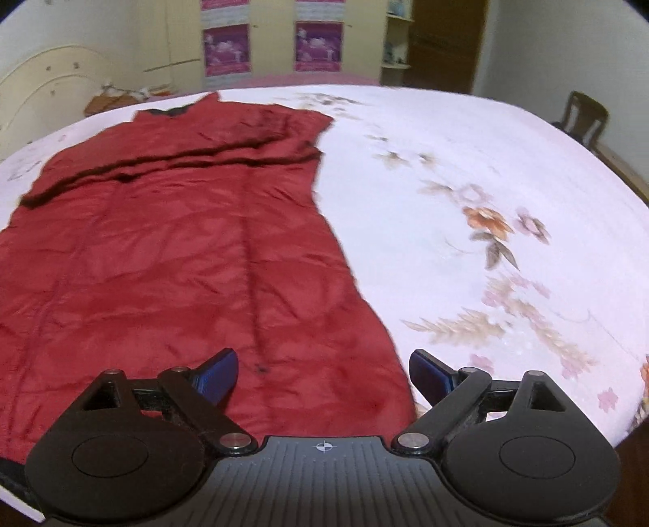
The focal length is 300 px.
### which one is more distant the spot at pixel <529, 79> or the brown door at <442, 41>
the brown door at <442, 41>

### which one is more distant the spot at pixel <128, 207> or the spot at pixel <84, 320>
the spot at pixel <128, 207>

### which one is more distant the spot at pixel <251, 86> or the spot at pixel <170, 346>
the spot at pixel <251, 86>

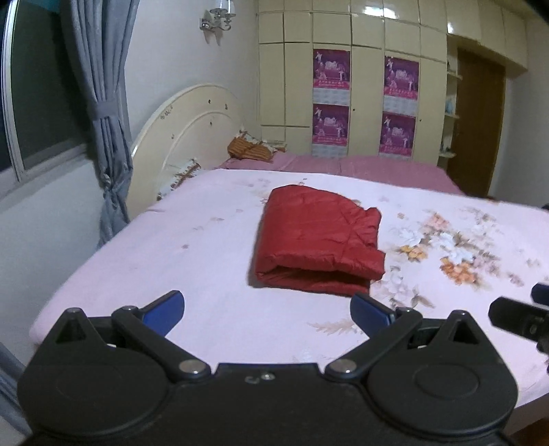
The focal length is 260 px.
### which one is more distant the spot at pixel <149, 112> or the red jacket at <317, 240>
the spot at pixel <149, 112>

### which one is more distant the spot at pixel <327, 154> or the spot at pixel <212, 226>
the spot at pixel <327, 154>

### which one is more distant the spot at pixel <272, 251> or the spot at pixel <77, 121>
the spot at pixel <77, 121>

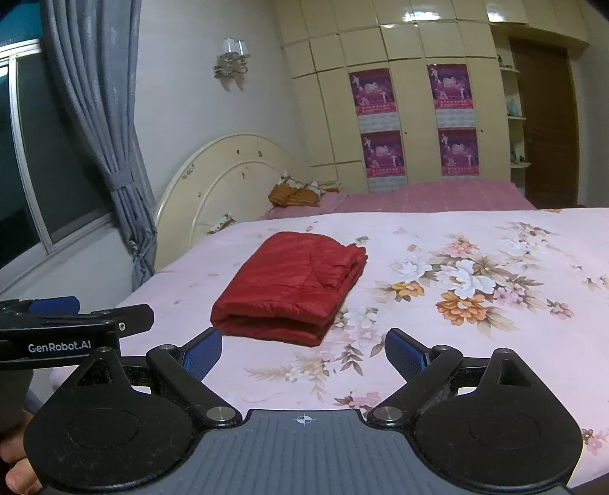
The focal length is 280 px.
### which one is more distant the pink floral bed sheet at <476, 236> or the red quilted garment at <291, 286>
the pink floral bed sheet

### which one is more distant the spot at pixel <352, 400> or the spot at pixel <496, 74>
the spot at pixel <496, 74>

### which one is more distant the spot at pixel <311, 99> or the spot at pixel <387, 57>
the spot at pixel <311, 99>

